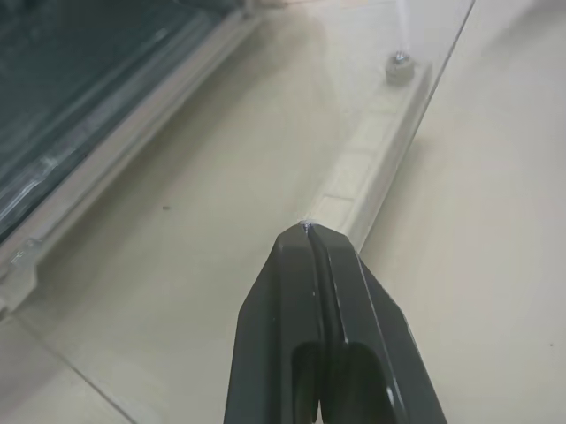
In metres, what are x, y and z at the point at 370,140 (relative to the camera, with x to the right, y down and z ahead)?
(0.043, -0.036, 0.172)

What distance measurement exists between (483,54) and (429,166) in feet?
0.35

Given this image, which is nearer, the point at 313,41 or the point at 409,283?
the point at 409,283

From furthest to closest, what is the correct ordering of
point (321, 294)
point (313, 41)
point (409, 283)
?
point (313, 41), point (409, 283), point (321, 294)

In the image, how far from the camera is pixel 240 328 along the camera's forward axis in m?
0.07

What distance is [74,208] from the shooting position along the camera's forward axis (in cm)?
17.3

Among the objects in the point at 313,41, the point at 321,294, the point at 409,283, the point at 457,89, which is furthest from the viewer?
the point at 313,41

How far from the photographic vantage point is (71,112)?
19.4 centimetres

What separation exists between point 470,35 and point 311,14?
13.7 centimetres

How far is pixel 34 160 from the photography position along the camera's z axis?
0.17 meters

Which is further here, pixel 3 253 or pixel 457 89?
pixel 457 89

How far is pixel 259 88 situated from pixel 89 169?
0.12 metres

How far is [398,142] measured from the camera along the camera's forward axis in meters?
0.17

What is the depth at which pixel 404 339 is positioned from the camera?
60 mm

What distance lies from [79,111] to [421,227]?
195mm

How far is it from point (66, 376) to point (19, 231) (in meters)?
0.07

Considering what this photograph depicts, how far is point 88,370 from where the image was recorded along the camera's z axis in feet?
0.51

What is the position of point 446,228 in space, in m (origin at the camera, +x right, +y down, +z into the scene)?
(0.074, 0.007, 0.157)

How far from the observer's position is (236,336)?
66 mm

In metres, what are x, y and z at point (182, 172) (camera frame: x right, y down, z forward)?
(-0.061, -0.025, 0.212)

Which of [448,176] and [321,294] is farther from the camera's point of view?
[448,176]

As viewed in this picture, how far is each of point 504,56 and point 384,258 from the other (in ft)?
0.54

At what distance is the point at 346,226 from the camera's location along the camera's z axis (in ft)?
0.45
